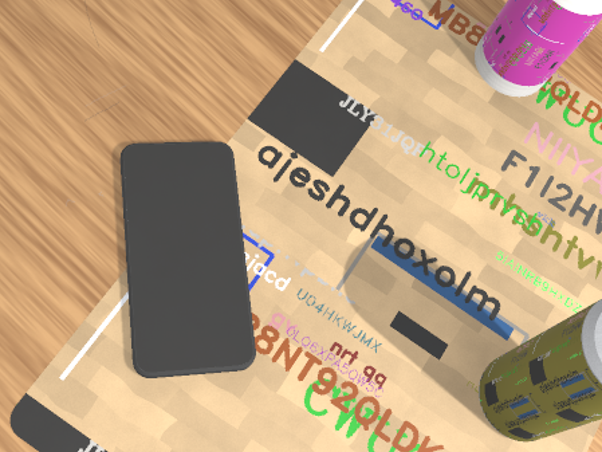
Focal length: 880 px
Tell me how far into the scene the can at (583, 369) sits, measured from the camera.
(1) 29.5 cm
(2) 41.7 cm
2
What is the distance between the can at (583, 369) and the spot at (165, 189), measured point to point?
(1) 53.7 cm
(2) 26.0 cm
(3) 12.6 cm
2
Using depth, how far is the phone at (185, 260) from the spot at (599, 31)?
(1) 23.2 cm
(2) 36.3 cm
2
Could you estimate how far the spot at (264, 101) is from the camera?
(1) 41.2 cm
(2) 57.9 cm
2
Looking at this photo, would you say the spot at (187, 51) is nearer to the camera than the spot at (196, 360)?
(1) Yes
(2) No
2
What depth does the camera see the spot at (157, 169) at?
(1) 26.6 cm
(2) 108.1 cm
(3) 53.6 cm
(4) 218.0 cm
3
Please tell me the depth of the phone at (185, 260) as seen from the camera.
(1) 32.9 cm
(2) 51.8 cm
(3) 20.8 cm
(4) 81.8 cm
2
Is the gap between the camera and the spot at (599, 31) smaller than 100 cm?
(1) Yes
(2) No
1
